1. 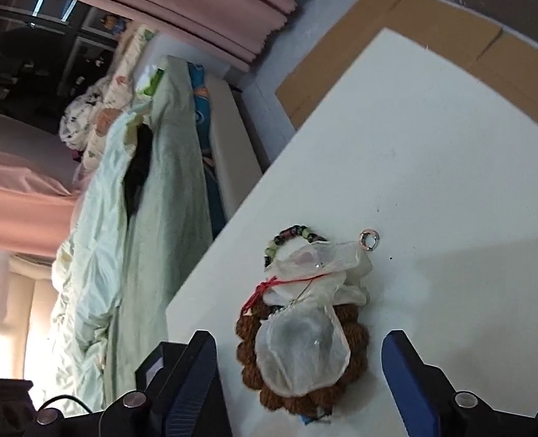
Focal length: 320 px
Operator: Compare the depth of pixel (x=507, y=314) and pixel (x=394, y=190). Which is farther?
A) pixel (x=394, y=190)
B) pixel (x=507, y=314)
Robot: A
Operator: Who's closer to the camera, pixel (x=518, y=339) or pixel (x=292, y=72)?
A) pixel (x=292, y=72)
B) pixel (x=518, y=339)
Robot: B
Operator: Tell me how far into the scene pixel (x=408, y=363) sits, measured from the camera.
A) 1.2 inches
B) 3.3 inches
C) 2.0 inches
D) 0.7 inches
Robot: B
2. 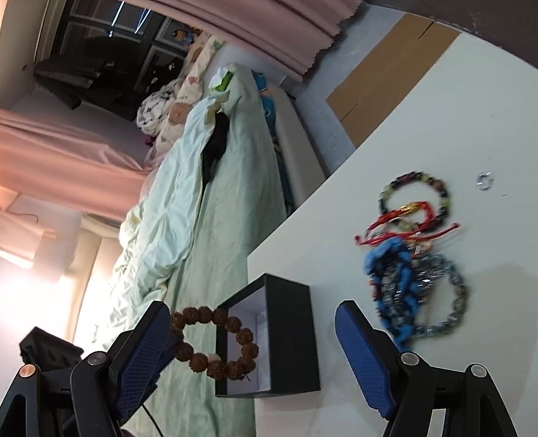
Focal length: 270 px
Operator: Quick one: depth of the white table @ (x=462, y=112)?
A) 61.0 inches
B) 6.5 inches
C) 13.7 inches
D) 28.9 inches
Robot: B
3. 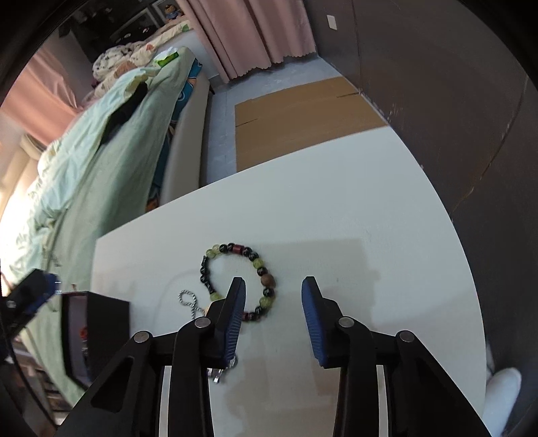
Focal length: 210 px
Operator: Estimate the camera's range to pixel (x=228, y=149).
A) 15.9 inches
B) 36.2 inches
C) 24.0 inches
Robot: B
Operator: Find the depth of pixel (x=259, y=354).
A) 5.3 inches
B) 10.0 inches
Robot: A
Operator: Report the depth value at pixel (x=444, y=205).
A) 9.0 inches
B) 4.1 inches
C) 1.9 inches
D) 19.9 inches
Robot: D
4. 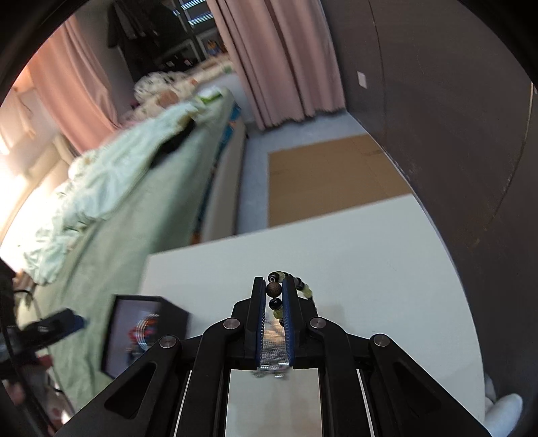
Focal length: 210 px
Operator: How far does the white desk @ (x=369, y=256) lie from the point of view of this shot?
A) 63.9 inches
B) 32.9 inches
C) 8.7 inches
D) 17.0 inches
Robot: C
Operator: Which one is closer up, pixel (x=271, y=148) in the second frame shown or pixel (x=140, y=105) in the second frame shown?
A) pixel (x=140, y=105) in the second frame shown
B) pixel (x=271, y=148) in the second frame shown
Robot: B
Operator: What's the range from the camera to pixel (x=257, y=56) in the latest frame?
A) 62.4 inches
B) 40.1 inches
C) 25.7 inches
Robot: B
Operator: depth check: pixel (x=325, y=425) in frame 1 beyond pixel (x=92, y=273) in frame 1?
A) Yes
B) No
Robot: B
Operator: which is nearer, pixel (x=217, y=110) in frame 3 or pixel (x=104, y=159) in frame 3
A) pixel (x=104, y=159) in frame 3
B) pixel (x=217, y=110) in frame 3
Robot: A
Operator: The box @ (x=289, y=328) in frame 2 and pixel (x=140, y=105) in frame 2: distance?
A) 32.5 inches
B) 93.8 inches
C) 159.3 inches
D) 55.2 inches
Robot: B
